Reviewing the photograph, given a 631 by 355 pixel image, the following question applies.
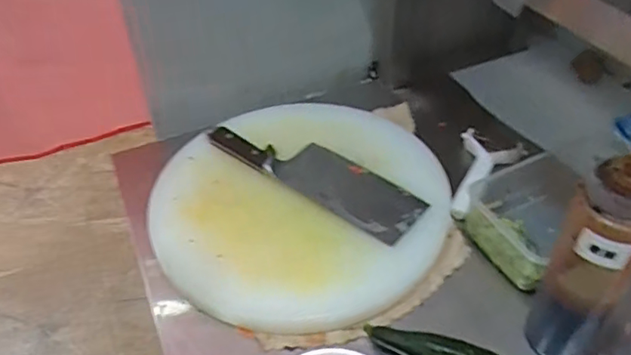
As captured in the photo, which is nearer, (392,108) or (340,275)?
(340,275)

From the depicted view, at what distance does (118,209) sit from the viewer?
1.863 metres

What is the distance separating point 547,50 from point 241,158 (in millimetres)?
580

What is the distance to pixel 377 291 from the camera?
61.2cm

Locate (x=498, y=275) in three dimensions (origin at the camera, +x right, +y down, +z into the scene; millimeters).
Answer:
(219, 117, 677)

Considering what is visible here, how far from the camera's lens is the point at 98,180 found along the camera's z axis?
1910mm

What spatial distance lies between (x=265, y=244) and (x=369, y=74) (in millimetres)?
400

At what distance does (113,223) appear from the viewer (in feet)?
6.007

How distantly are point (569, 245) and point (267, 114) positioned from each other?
483 mm

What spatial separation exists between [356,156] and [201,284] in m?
0.291

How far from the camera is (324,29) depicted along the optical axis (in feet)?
3.448

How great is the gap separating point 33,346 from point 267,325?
3.939 ft

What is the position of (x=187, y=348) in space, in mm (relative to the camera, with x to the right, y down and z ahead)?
(-132, 177, 585)

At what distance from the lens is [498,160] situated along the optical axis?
0.766 meters

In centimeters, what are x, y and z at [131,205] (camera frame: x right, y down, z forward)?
(-23.6, 3.5, 72.7)

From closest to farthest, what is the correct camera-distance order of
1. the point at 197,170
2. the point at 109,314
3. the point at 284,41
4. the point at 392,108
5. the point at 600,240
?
the point at 600,240, the point at 197,170, the point at 392,108, the point at 284,41, the point at 109,314

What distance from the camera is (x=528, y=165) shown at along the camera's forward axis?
0.681 meters

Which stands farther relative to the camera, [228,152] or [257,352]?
[228,152]

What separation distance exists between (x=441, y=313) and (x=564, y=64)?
0.551m

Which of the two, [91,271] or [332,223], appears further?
[91,271]

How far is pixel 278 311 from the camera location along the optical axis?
0.605 meters

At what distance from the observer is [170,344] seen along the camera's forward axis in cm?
58.3

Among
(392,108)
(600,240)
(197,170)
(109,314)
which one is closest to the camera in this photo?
(600,240)
